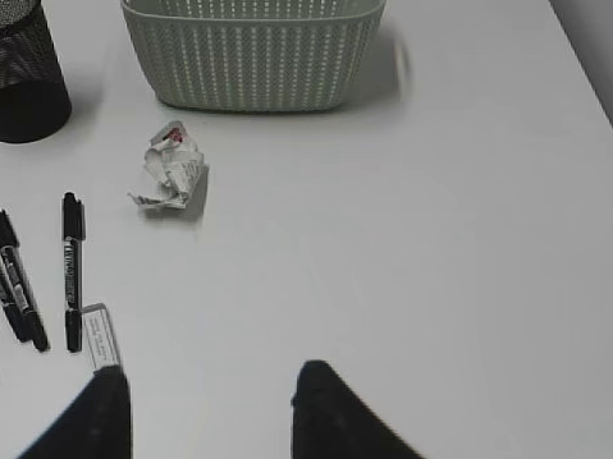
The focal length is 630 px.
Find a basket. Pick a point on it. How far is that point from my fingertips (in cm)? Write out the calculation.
Where the fingertips would meet: pixel (214, 414), depth: about 12.1 cm
Basket: pixel (252, 56), depth: about 47.3 cm
Forward = object depth - fingertip depth = 47.3 - 12.1 = 35.2 cm
Right of the fingertips: about 2.6 cm
Down from the fingertips: about -19.6 cm
Distance = sqrt(forward^2 + right^2 + down^2) = sqrt(35.2^2 + 2.6^2 + (-19.6)^2) = 40.4 cm
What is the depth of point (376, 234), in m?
0.431
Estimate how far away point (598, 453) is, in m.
0.331
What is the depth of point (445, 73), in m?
0.537
